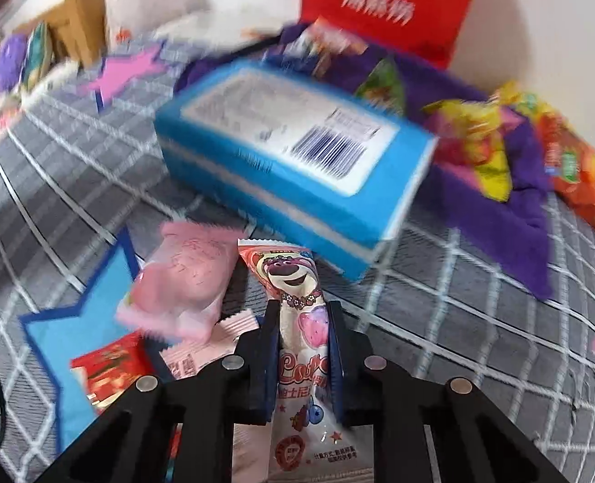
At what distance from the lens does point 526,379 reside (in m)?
0.126

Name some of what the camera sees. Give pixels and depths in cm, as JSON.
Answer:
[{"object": "bear snack", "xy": [298, 337], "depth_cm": 10.2}]

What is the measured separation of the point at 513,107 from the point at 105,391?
0.481m

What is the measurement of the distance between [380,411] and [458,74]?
50.6 cm

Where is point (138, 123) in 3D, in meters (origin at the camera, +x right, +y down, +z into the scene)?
(-0.151, -0.111, 0.219)

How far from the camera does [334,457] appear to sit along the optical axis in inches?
2.90

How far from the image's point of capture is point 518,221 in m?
0.152

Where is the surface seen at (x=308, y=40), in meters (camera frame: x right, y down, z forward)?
(0.009, -0.206, 0.236)

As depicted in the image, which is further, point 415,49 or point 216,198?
point 415,49

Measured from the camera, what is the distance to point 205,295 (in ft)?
0.431

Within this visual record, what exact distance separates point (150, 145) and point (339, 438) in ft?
0.779

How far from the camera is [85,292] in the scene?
13.6cm

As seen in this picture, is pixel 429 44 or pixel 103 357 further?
pixel 429 44

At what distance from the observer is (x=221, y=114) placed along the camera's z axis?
0.142 metres

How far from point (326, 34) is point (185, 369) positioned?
1.062 feet

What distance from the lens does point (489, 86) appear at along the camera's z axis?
0.339 meters

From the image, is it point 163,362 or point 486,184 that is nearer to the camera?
point 163,362

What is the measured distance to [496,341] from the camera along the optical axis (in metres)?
0.142
